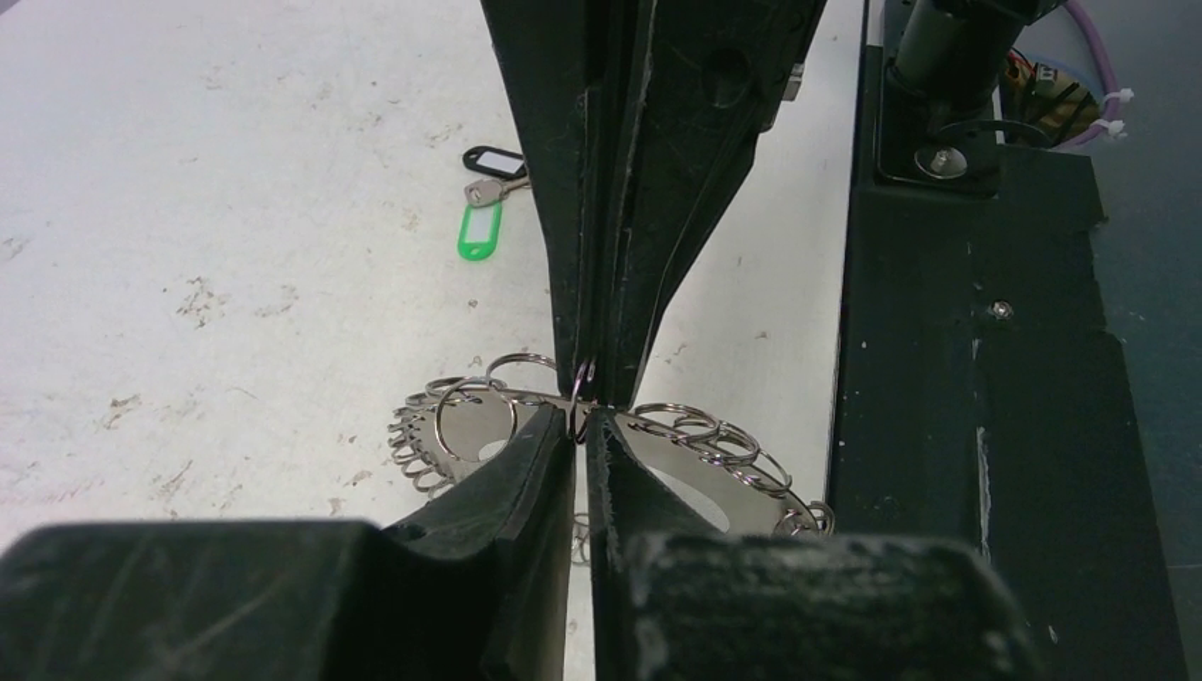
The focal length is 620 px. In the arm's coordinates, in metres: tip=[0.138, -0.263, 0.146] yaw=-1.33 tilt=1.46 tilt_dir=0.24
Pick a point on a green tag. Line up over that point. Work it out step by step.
Green tag: at (482, 219)
Going straight down, the gripper lands at: (597, 559)
Error right in the picture ≈ -0.071 m
Error up in the picture ≈ 0.199 m
Picture right, in the arm's axes = (cos(yaw), sin(yaw)) = (cos(-1.33), sin(-1.33)) = (0.238, -0.971)
Picture up, in the arm's axes = (-sin(yaw), cos(yaw)) = (0.971, 0.238)
Move = error right · picture right + error up · picture up = -0.071 · (0.238, -0.971) + 0.199 · (0.971, 0.238) = (0.176, 0.116) m
Goal = tip + move = (0.138, -0.263) + (0.176, 0.116) = (0.314, -0.147) m
Length of the move = √(0.176² + 0.116²) = 0.211 m
Already lined up (within 0.02 m)? 0.211 ≥ 0.02, so no
